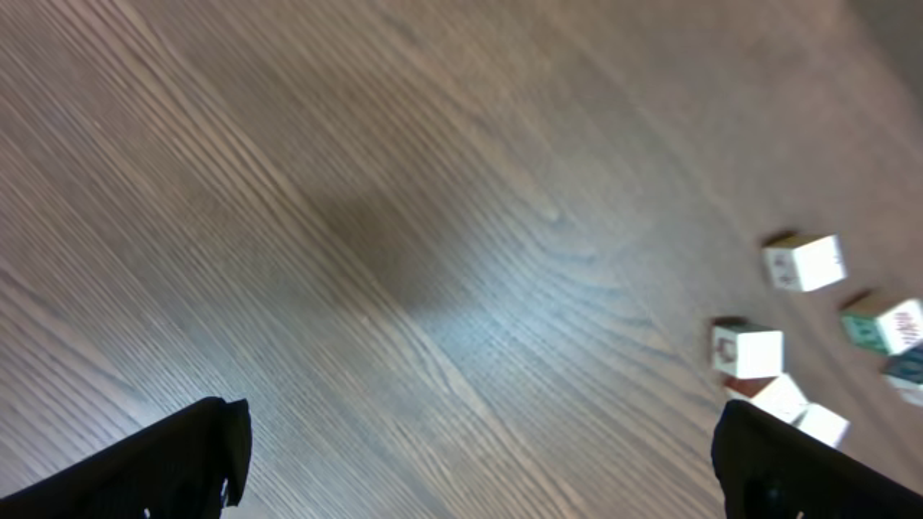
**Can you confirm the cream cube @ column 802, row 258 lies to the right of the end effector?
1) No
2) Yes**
2

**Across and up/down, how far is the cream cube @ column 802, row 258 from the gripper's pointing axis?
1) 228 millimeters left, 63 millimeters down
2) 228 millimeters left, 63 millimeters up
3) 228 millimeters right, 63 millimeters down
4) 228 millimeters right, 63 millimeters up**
3

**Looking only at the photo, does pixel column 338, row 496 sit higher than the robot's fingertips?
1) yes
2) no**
2

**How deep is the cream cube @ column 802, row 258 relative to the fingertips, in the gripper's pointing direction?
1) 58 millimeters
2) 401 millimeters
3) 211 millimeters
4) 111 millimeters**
3

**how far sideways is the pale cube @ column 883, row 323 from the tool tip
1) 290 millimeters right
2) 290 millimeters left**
1

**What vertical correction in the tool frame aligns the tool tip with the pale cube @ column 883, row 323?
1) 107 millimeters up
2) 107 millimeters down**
2

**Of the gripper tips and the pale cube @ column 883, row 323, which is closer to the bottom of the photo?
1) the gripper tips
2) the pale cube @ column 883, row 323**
1

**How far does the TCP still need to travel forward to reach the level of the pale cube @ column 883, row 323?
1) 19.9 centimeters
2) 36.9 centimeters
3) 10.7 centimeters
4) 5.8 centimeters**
1

